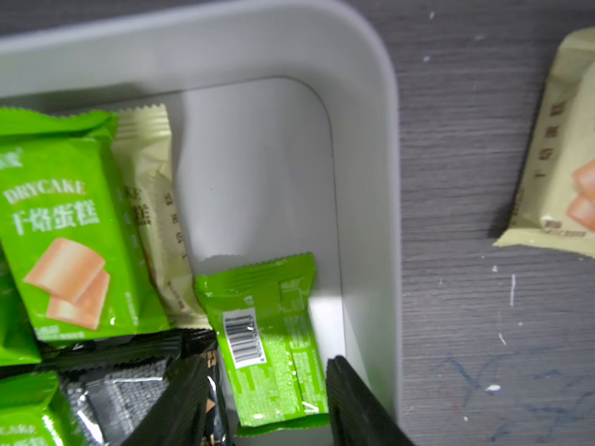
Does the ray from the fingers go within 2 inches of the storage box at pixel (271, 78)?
No.

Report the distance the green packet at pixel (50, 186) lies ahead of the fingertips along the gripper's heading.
Approximately 0.4 inches.

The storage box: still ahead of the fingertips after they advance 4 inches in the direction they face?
No.

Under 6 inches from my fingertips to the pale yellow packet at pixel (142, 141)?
Yes.

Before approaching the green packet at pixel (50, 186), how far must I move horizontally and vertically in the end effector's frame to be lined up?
Left by 2.7 inches, then up by 2.5 inches.

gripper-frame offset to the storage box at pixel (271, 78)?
Left by 0.1 inches, then up by 3.6 inches, then forward by 2.0 inches.

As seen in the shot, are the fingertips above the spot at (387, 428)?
Yes.

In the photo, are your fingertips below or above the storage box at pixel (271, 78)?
Below.

